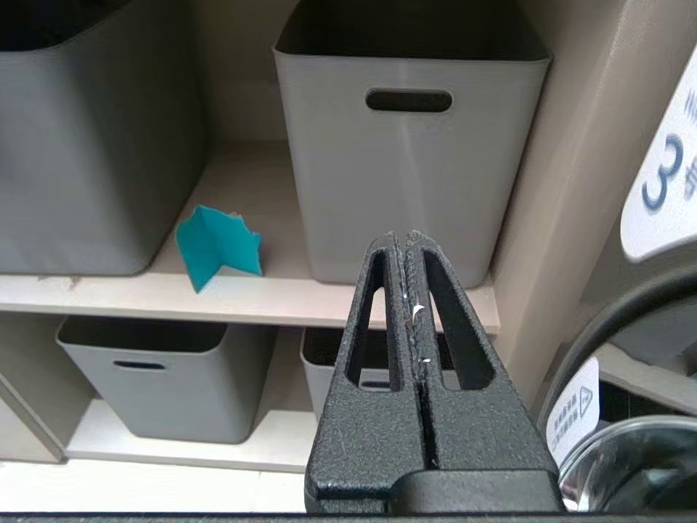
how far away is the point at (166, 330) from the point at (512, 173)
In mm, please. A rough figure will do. 666 mm.
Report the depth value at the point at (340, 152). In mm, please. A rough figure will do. 481 mm.
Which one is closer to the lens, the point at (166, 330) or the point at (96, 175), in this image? The point at (96, 175).
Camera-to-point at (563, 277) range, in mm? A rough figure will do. 434 mm.
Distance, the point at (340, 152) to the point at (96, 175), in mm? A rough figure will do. 279 mm.
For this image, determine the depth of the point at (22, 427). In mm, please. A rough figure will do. 804 mm.
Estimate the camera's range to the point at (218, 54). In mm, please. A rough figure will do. 800 mm.
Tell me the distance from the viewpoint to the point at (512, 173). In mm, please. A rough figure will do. 484 mm.
